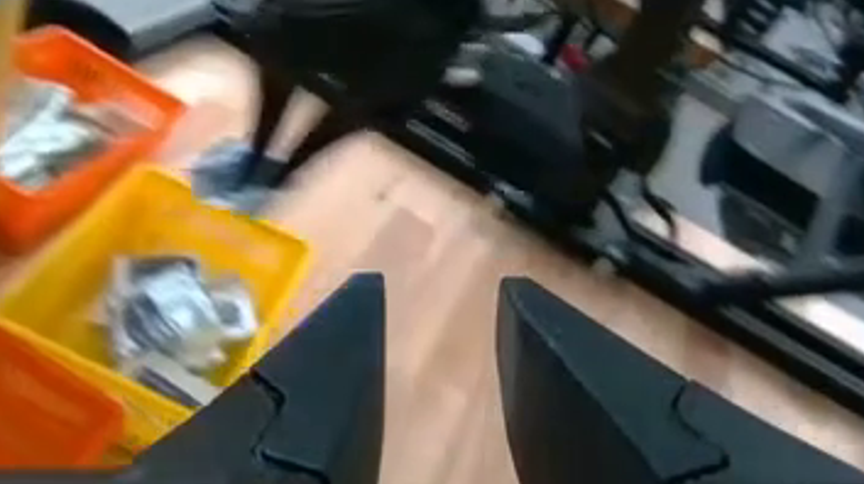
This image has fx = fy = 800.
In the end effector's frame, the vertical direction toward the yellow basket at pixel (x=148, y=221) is down.
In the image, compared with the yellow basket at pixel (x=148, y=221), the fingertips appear lower.
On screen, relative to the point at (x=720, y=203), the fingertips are lower.
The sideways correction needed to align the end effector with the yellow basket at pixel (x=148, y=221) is 14.4cm left.
